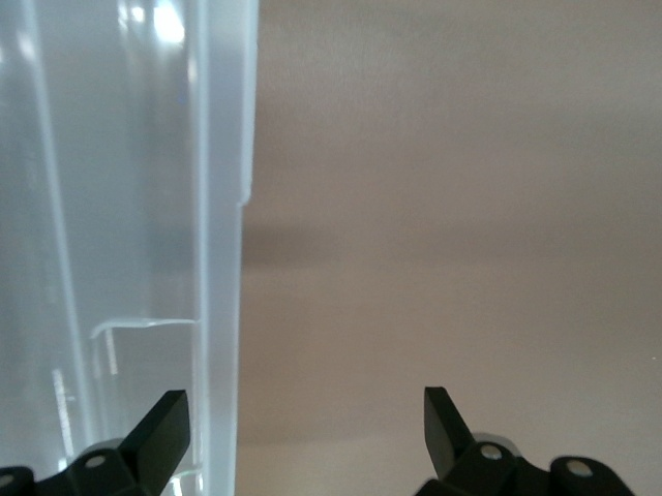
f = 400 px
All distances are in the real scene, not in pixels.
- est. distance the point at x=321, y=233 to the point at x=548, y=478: 0.262m
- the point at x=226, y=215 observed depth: 0.320m
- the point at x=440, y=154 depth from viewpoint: 0.335m
